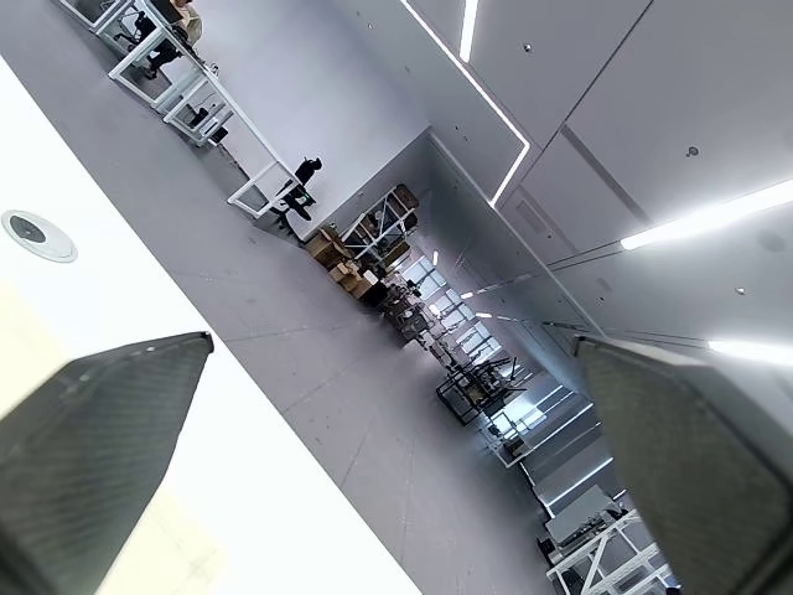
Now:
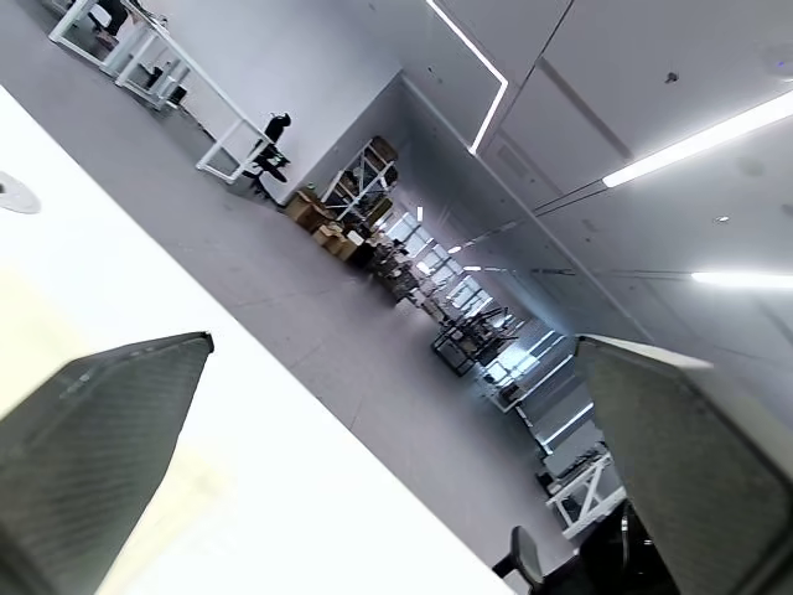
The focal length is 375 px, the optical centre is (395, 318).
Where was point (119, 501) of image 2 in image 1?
on the gripper
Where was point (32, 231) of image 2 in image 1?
[64, 281]
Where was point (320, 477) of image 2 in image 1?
[315, 556]
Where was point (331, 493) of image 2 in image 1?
[326, 576]
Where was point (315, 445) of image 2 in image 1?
[314, 517]
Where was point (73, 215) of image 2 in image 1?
[106, 263]
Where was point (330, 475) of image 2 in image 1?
[326, 553]
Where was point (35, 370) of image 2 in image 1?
hidden
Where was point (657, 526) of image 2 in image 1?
on the gripper
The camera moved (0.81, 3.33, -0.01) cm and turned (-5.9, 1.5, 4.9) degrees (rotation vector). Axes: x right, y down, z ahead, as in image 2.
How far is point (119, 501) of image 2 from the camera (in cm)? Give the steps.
Match in image 1: it moves with the camera, so can't triangulate
Depth ≈ 6.5 cm
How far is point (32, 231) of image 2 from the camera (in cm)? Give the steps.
Match in image 1: (64, 281)
Lens distortion: small
With the camera's turn undone = (64, 281) rotated by (5.9, -1.5, -4.9) degrees = (38, 270)
Parallax in y = 270 - 231 = 39 px
Pixels from centre = 270 - 318 = -48 px
Depth = (focal length · move down - pixels from centre · move ahead) / parallax = (375 · 3.33 - (-48) · (-0.01)) / 39 = (1248.75 - 0.48) / 39 = 1248.27 / 39 = 32.0 cm
